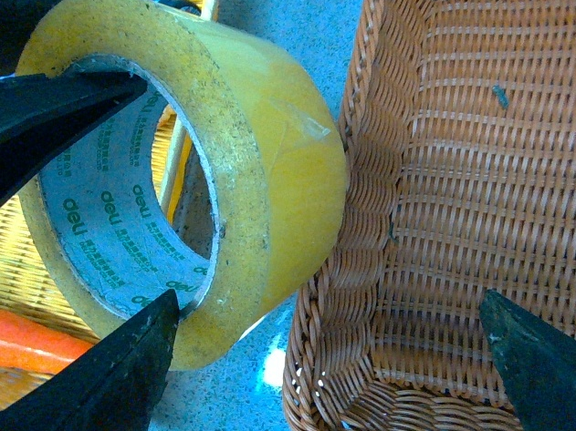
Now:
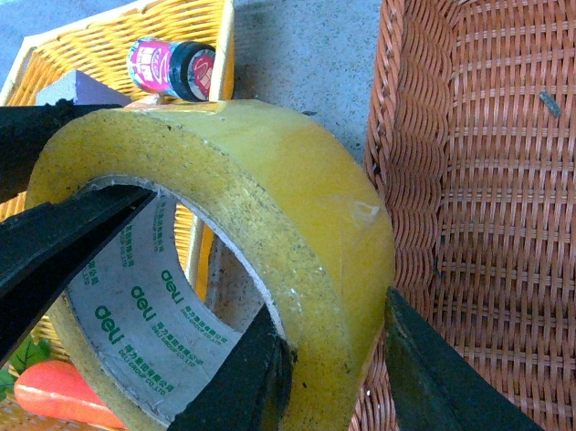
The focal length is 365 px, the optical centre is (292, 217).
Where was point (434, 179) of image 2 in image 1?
[397, 153]
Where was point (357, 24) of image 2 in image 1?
[339, 6]
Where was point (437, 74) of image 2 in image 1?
[408, 58]
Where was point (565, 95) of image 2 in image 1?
[513, 90]
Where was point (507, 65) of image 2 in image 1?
[468, 59]
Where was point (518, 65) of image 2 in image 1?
[478, 60]
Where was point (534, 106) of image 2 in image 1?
[487, 97]
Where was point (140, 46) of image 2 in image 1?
out of view
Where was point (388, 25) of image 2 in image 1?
[371, 4]
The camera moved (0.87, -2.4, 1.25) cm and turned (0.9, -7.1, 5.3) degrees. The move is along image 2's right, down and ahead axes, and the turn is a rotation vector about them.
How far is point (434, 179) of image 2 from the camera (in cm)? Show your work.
Same point in image 1: (397, 153)
Lens distortion: small
Without the rotation = (397, 153) rotated by (-0.9, 7.1, -5.3) degrees = (441, 144)
Parallax in y = 144 − 179 = -35 px
Pixels from centre = 144 − 217 = -73 px
Depth = (focal length × move down − pixels from centre × move ahead) ÷ parallax = (365 × (-2.4) − (-73) × 1.25) ÷ (-35) = (-876 − (-91.25)) ÷ (-35) = -784.75 ÷ (-35) = 22.4 cm
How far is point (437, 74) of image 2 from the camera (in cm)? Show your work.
Same point in image 1: (408, 58)
Lens distortion: small
Without the rotation = (408, 58) rotated by (-0.9, 7.1, -5.3) degrees = (443, 45)
Parallax in y = 45 − 74 = -29 px
Pixels from centre = 45 − 217 = -172 px
Depth = (focal length × move down − pixels from centre × move ahead) ÷ parallax = (365 × (-2.4) − (-172) × 1.25) ÷ (-29) = (-876 − (-215)) ÷ (-29) = -661 ÷ (-29) = 22.8 cm
